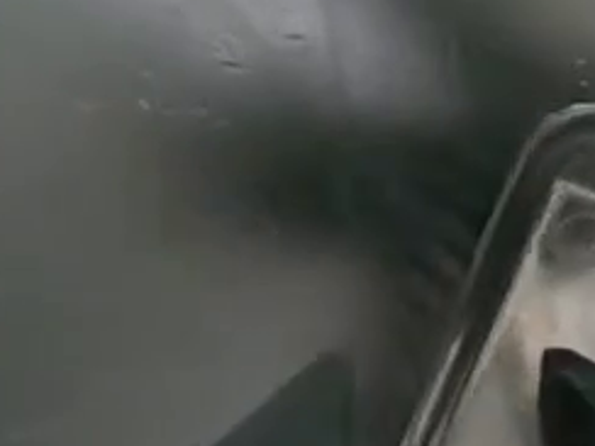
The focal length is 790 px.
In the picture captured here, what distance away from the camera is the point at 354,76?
14.1cm

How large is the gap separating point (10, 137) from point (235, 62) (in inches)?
1.80

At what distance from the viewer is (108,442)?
0.173 metres

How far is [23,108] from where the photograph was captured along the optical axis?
0.153 meters

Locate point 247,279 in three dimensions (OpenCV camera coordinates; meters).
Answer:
(-0.009, 0.011, 0.156)

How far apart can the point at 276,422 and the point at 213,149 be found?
7.7cm

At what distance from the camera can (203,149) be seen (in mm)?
150

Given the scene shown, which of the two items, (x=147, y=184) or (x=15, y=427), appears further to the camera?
(x=15, y=427)

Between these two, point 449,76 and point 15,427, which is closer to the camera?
point 449,76

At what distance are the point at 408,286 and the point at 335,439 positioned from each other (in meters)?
0.066

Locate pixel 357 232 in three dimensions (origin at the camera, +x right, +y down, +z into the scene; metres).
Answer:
(0.011, 0.002, 0.146)

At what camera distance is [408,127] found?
14.1 cm

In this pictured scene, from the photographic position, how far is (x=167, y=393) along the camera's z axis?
16.7cm

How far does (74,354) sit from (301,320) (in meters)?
0.049

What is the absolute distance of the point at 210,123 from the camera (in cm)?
14.8

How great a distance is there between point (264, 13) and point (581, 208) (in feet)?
0.211

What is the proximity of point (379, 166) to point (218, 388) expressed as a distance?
2.28 inches

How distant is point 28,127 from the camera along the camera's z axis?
0.507 ft

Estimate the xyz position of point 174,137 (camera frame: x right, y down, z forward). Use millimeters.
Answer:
(-22, -15, 150)

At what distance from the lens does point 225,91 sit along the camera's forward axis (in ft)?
0.479

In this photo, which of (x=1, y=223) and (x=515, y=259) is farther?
(x=1, y=223)
